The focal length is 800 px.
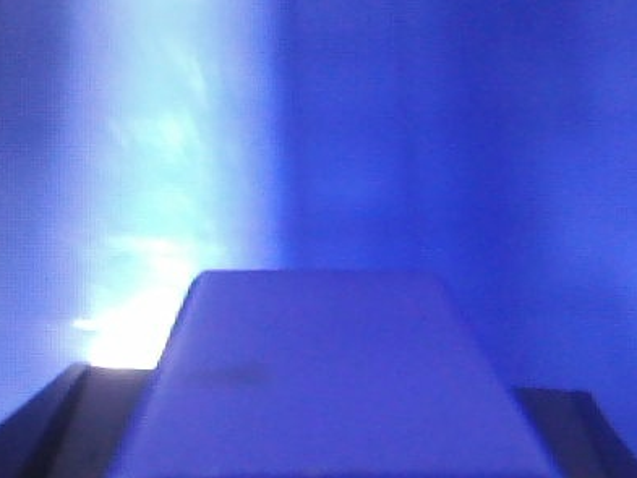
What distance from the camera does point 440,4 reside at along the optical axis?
24.1cm

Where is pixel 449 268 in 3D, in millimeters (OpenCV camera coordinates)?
(36, 8, 221)

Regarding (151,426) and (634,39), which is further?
(634,39)

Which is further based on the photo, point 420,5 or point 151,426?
point 420,5

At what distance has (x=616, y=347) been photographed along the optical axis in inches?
8.53

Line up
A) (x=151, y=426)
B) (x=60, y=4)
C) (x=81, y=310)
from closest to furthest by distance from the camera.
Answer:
(x=151, y=426)
(x=81, y=310)
(x=60, y=4)

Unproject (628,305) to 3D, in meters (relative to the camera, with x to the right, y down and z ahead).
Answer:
(0.084, 0.018, 0.220)

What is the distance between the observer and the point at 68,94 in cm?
22.9

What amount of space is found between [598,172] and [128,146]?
0.132 m

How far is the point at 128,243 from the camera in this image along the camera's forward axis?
21.9cm

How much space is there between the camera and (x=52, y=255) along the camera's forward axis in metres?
0.217

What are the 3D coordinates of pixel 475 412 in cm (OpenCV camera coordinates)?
(1.5, 1.7, 7.6)

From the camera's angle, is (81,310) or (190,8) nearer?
(81,310)

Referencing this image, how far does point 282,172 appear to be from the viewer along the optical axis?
0.225 meters

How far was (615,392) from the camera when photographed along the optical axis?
0.214 metres

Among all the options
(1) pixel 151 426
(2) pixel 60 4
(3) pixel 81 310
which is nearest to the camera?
(1) pixel 151 426

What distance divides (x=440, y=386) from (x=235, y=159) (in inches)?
6.03

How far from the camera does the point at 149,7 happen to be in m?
0.236

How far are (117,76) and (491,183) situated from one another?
110mm

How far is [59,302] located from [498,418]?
16.3 cm

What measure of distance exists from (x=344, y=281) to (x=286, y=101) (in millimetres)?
131

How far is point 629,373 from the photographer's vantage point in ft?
0.705

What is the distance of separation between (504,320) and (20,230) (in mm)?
134
